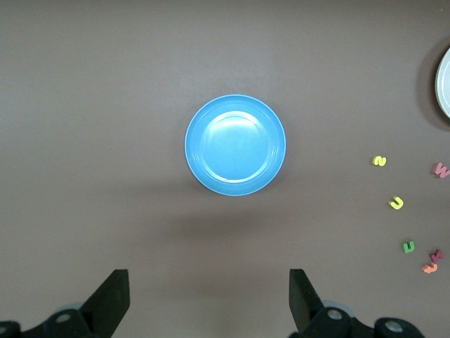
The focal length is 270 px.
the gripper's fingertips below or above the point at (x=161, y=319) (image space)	above
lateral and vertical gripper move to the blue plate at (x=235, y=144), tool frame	2.6 cm to the right, 8.4 cm up
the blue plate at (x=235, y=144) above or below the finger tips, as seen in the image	above
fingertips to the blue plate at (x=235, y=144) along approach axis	39.1 cm
